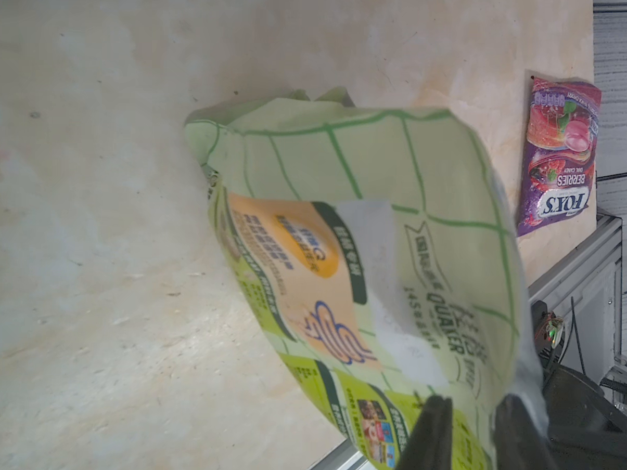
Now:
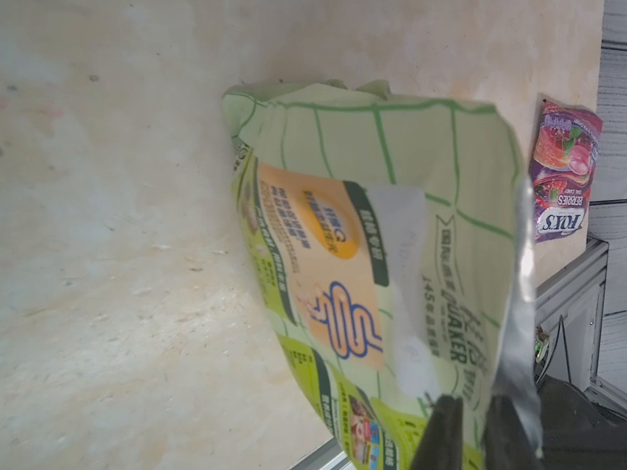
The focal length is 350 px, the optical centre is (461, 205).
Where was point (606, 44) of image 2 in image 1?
[600, 7]
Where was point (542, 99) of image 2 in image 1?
[531, 75]
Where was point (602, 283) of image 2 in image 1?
[618, 260]
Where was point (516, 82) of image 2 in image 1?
[499, 61]
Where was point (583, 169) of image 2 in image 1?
[582, 145]
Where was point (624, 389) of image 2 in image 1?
out of view
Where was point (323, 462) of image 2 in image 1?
[337, 464]
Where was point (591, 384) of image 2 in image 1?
[615, 364]
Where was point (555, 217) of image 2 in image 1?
[556, 199]
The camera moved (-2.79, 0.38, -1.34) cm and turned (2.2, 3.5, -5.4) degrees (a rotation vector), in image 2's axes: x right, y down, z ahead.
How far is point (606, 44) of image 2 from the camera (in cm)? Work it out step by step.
Same point in image 1: (600, 7)
Lens distortion: small, but non-square pixels can throw off triangulation
Depth ≈ 47.9 cm
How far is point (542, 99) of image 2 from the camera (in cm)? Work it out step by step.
Same point in image 1: (531, 75)
Lens distortion: small, but non-square pixels can throw off triangulation
Depth ≈ 37.8 cm
